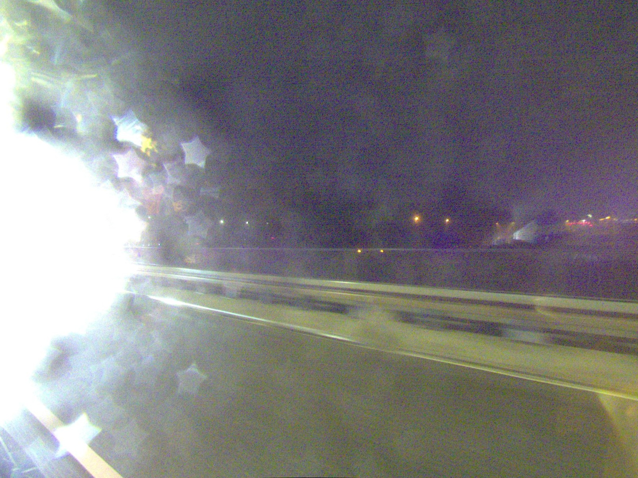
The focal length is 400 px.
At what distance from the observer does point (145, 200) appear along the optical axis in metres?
77.9

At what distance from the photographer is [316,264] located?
11386mm

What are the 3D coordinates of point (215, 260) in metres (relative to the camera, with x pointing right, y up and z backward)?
(-4.02, -0.81, -15.32)

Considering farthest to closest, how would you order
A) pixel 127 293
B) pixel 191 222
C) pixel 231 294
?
pixel 191 222 > pixel 127 293 > pixel 231 294

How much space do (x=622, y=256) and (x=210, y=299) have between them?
8505 millimetres

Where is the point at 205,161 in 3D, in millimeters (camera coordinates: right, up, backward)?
(-746, 494, -2573)

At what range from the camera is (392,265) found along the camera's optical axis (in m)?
9.67

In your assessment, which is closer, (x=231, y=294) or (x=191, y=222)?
(x=231, y=294)

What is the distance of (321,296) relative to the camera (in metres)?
7.11

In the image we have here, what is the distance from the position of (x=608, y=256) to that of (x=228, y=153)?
23.3 ft

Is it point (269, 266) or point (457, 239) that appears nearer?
point (269, 266)

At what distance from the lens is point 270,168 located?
2.51 m

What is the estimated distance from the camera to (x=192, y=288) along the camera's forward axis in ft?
38.8

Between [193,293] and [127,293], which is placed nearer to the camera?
[193,293]

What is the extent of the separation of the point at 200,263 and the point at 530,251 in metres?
12.4

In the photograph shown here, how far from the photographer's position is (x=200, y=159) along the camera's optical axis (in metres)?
2.70

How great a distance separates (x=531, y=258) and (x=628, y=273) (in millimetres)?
1462

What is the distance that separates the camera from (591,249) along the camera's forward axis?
692 cm

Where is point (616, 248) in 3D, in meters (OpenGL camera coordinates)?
(5.02, -0.16, -6.82)

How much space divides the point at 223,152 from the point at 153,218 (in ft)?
235

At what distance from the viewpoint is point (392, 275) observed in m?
9.70

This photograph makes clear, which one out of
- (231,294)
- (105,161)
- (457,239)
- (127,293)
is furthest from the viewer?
(457,239)

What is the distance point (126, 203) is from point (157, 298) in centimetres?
7135
